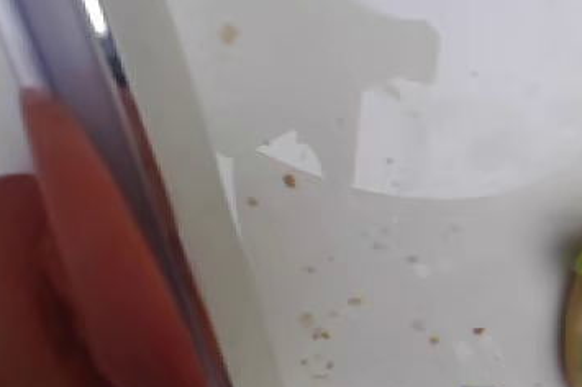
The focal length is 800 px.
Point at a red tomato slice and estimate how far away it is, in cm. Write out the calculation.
Position in the image: (118, 292)
Edge pixels: (89, 350), (180, 314)
Apparent span = √((180 − 89)² + (350 − 314)²) = 98 px
Physical span ≈ 1.5 cm
Depth = focal length × physical span / apparent span = 800 × 1.5 / 98 = 12.2 cm
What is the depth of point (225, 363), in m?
0.188
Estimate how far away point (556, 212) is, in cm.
18.1
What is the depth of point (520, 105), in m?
0.168
